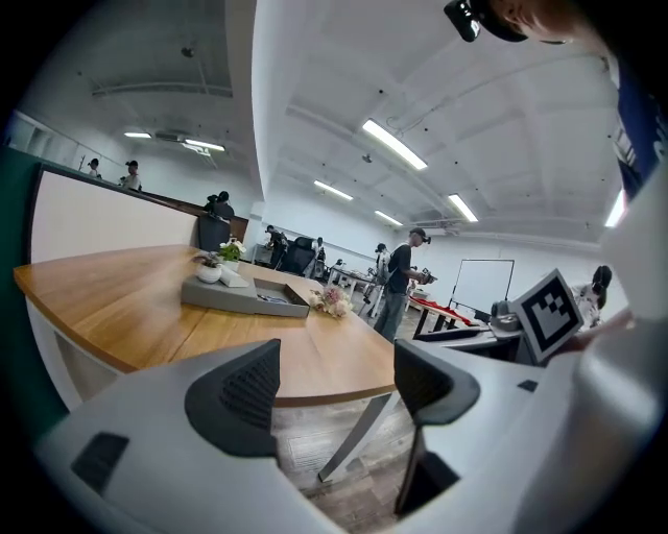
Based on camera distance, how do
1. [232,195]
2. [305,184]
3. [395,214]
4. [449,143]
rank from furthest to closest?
1. [395,214]
2. [305,184]
3. [232,195]
4. [449,143]

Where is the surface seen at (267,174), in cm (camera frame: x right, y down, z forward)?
(-170.7, -227.9, 342.2)

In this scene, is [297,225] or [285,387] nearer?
[285,387]

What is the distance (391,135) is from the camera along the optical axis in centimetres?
172.8

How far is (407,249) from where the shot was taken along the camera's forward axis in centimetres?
165.3

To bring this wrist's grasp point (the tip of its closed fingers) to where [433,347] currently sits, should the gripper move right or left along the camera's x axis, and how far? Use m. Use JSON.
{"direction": "right", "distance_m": 0.042}

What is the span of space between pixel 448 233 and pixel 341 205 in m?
3.797

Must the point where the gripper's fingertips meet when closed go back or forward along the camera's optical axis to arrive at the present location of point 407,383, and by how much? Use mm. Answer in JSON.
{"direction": "back", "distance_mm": 42}

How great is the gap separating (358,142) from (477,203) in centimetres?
362.3

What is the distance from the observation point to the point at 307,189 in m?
5.039

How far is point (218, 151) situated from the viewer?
10.963ft

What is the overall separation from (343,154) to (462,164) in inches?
106.34

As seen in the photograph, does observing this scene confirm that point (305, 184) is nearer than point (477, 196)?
No

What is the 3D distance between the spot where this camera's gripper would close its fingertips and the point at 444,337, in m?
0.166

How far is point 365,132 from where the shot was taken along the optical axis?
251.6 centimetres

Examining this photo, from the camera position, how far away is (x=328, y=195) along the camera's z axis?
531.5cm

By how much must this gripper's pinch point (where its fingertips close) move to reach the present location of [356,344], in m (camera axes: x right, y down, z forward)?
(0.045, 0.158, 0.285)

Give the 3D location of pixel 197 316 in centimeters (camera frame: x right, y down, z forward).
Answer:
(-28.7, 10.5, 25.7)

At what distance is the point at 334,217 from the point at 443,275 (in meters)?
4.154

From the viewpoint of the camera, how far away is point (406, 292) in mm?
1699

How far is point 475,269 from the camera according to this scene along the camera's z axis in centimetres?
238.7

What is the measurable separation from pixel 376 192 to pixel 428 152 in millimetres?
2216

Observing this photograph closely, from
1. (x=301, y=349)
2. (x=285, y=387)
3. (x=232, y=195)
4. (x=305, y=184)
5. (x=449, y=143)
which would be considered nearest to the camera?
(x=285, y=387)

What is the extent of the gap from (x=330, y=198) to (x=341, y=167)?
1.516 metres

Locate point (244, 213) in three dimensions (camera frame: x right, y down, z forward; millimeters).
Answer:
(-2828, -1635, 4340)

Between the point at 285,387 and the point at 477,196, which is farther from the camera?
the point at 477,196

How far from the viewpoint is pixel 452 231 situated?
4339 millimetres
